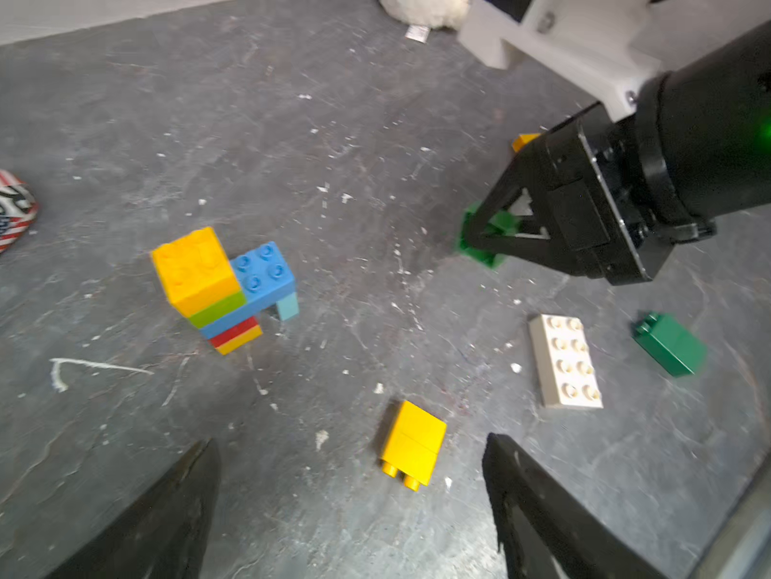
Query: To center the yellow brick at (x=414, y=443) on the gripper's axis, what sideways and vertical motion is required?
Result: 4.1 centimeters to the right, then 9.9 centimeters down
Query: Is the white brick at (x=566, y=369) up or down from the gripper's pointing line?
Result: down
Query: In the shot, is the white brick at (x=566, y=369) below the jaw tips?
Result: no
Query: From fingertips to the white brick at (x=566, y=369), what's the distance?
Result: 21.4 centimeters
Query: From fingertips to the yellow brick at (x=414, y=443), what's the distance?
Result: 13.4 centimeters
